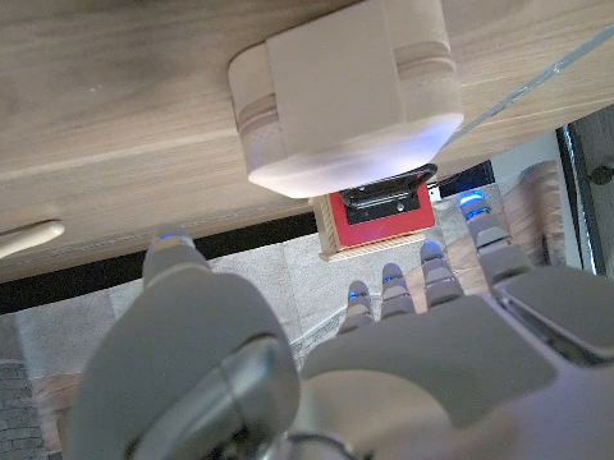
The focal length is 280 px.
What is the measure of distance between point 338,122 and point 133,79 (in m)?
0.090

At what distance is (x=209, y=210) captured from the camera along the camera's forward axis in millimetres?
451

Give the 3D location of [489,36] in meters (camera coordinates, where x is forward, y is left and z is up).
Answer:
(0.151, -0.097, 0.094)

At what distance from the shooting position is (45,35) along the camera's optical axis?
0.099 meters

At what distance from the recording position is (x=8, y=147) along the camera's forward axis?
0.159m

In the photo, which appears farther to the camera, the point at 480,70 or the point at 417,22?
the point at 480,70

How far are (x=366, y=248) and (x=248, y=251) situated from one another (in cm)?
41.5

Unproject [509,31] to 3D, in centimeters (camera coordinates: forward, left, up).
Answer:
(15.0, -10.8, 9.7)

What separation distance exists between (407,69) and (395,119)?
0.017 m

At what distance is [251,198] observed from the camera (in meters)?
0.434

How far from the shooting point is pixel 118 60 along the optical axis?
116 mm

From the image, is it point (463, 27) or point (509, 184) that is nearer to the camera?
point (463, 27)

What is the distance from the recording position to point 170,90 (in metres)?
0.140

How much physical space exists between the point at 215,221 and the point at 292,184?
0.451 meters

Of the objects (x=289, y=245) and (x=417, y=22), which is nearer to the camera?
(x=417, y=22)

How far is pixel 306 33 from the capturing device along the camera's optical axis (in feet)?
0.373

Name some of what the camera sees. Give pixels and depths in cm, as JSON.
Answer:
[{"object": "jewelry box", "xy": [344, 95], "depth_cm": 11.1}, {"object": "drawer", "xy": [376, 219], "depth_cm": 32.8}]

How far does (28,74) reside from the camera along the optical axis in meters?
0.114
